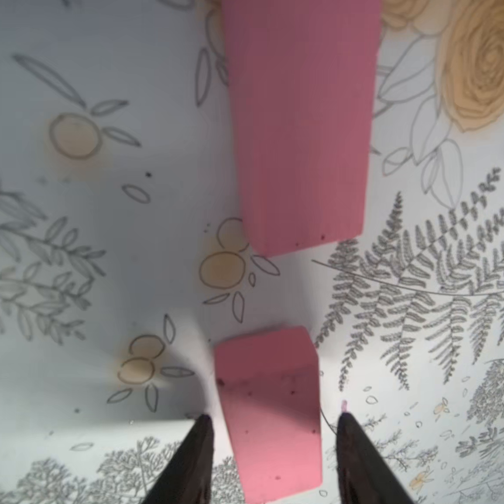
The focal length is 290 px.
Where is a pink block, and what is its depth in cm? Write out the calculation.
Position in the image: (269, 454)
Opposite edges: (226, 425), (319, 403)
Size in the image = √((319 − 226)² + (425 − 403)²) = 96 px
True size ≈ 2.9 cm
Depth = focal length × true size / size in the image = 290 × 2.9 / 96 = 8.8 cm
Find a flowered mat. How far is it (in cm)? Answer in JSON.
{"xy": [29, 226], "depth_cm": 6.1}
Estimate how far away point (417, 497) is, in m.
0.207
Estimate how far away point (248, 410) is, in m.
0.085
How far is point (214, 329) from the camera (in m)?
0.088
